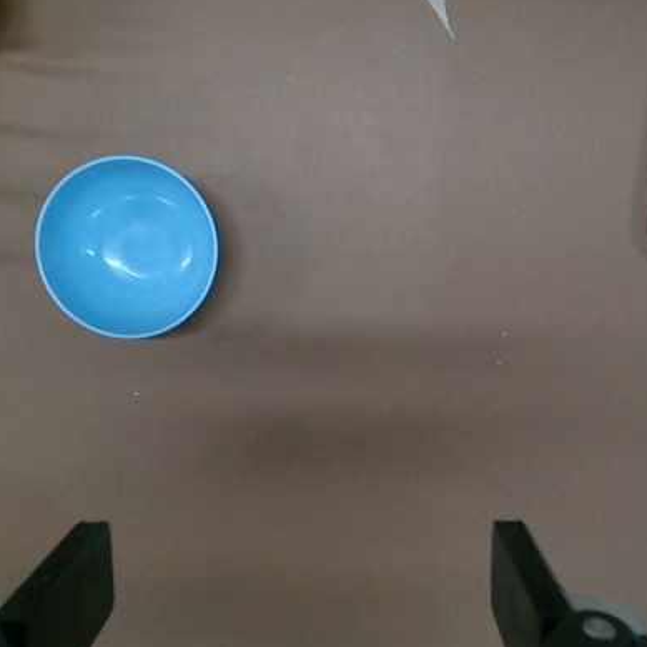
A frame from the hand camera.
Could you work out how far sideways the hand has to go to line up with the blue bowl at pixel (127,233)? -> Left 16.2 centimetres.
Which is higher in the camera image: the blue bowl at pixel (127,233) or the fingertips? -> The blue bowl at pixel (127,233).
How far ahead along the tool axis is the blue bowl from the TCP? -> 35.1 centimetres.
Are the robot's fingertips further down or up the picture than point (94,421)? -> Down.
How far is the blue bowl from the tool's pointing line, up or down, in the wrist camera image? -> Up 7.7 centimetres.
